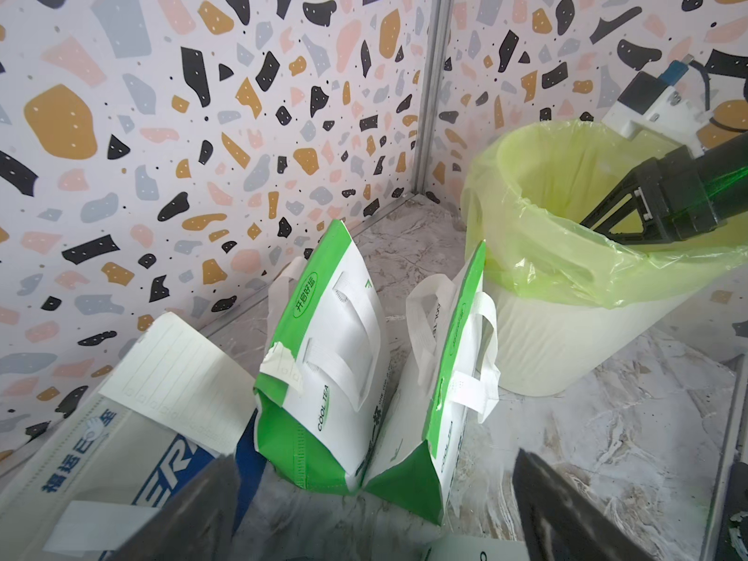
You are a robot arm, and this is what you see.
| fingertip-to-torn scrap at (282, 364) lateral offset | left 71 mm |
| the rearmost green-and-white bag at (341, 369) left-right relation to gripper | left |
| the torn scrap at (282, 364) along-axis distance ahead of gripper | 125 mm |
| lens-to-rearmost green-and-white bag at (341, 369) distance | 327 mm |
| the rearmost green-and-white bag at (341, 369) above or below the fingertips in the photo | above |
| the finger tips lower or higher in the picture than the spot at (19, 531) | higher |
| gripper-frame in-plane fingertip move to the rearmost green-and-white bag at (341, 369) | left 37 mm; down 126 mm |
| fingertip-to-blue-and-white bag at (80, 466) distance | 232 mm |
